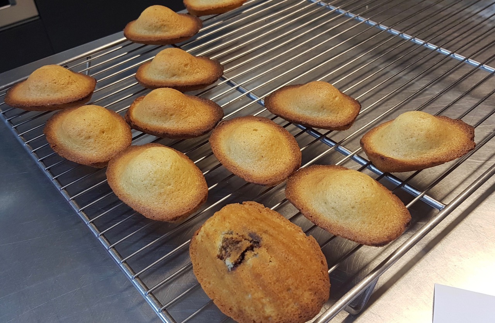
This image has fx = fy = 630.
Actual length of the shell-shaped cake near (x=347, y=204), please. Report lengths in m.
0.069 m

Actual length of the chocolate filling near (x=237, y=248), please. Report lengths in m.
0.022 m

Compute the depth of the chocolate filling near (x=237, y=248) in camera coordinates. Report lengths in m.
0.314 m

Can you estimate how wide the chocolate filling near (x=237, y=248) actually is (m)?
0.016 m

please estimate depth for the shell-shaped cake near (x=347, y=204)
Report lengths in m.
0.339 m

